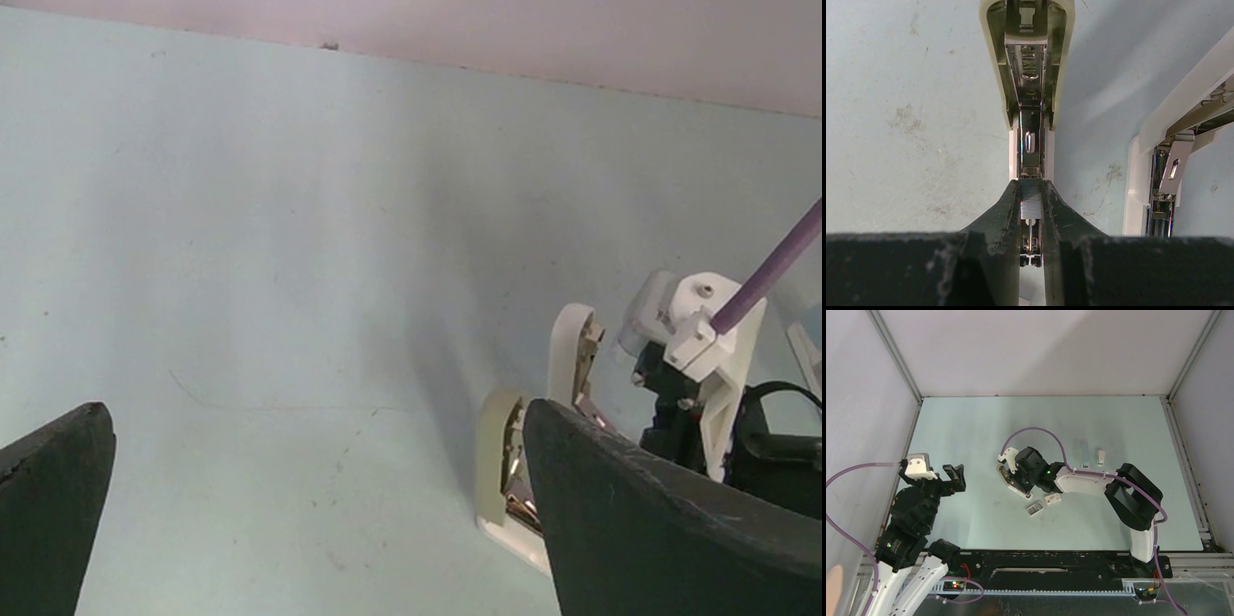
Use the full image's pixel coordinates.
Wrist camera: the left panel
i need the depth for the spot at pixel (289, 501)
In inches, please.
16.3 in

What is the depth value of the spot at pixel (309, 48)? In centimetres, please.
67.7 cm

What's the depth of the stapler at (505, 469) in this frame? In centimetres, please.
38.3 cm

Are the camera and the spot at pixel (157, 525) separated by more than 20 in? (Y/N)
N

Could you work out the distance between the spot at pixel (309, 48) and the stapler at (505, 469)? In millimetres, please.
474 mm

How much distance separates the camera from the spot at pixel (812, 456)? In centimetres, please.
30.0 cm

